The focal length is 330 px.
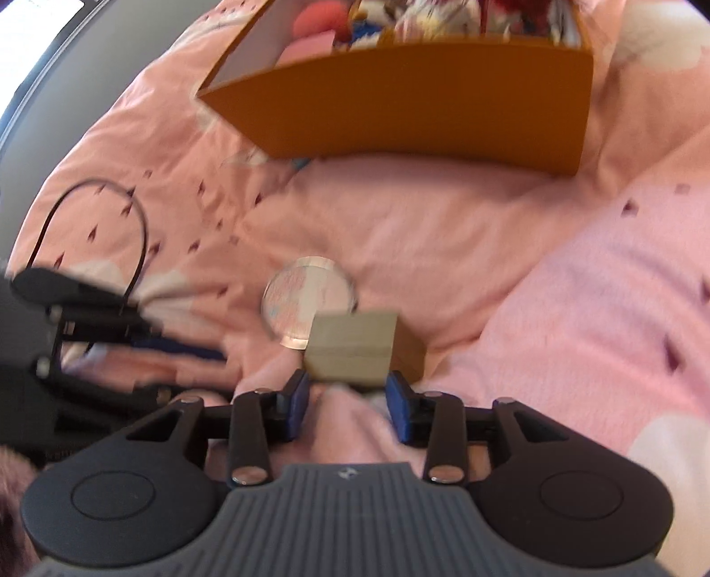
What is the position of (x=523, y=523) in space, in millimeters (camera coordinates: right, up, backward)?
(29, -39, -41)

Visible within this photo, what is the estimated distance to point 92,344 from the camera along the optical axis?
0.457 feet

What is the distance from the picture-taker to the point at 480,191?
8.40 inches

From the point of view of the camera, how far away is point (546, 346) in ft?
0.464

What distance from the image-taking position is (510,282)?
19.2 centimetres

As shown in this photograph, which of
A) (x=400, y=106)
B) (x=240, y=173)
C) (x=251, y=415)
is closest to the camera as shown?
(x=251, y=415)

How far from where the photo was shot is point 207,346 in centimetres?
18.5

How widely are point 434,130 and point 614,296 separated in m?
0.162

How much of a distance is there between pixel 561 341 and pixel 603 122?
0.575 feet

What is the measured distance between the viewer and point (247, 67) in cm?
27.2

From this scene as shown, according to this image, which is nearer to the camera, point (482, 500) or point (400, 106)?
point (482, 500)

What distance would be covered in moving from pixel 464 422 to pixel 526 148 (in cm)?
19.6

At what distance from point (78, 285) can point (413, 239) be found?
21.7 centimetres

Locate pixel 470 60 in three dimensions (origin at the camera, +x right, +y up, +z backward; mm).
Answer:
(62, 123, -141)

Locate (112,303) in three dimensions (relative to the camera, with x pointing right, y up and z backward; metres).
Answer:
(-0.138, -0.007, -0.155)

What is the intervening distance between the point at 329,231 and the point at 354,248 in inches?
1.12

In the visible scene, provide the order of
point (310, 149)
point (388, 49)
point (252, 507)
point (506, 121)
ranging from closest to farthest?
point (252, 507) < point (388, 49) < point (506, 121) < point (310, 149)

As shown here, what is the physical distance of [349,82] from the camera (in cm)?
19.0

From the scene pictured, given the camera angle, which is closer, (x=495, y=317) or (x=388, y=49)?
(x=388, y=49)

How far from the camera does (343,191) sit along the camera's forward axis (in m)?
0.270

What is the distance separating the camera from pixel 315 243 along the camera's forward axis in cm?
27.6

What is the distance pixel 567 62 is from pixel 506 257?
125 mm

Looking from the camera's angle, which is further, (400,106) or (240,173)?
(240,173)
